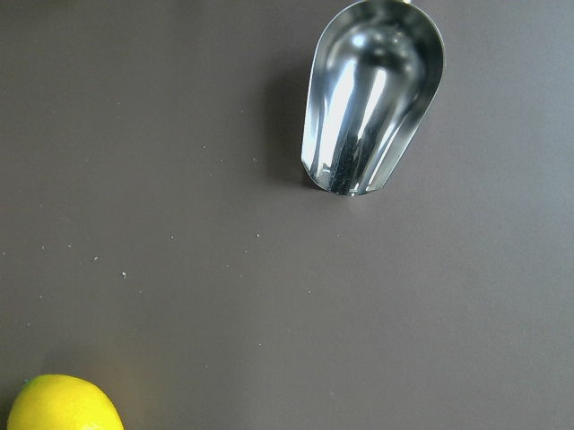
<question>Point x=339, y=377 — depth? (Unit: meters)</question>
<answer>About 0.332 m from the camera.</answer>
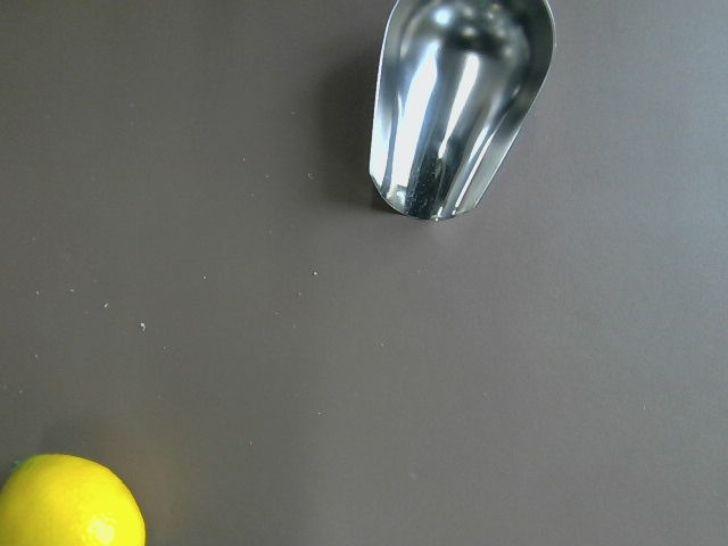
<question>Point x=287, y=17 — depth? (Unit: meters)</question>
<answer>About 0.350 m from the camera.</answer>
